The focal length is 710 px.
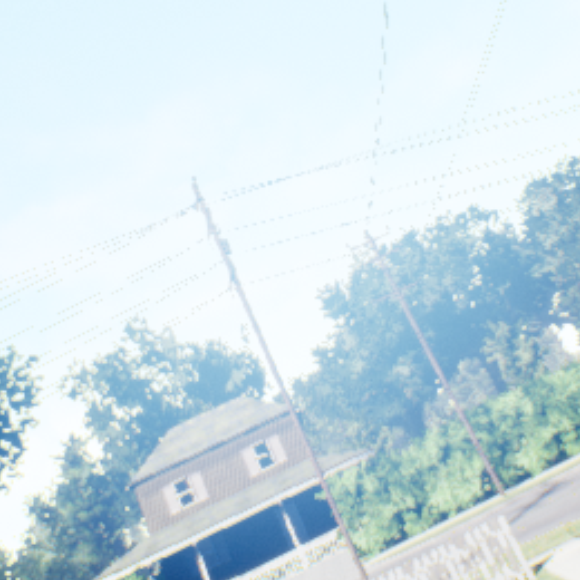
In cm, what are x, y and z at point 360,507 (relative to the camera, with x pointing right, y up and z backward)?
(286, -870, -3081)

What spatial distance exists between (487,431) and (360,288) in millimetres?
47672

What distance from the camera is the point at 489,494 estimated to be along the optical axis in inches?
1222

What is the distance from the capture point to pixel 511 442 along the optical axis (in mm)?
31307

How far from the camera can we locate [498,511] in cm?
2650

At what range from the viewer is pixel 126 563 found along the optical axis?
39.8m

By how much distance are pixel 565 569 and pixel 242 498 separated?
29289 millimetres

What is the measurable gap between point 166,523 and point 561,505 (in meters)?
27.0

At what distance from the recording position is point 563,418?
3141cm

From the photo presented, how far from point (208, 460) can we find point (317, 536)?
7.54 m

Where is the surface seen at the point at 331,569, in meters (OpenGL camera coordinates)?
(1.79, -12.13, -33.57)

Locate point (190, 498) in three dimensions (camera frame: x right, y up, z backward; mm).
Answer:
(-6132, -12411, -45640)

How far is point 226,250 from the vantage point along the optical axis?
19.7m

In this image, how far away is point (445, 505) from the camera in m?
30.4

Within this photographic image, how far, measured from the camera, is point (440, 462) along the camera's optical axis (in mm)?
30987

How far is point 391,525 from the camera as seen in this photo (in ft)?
100
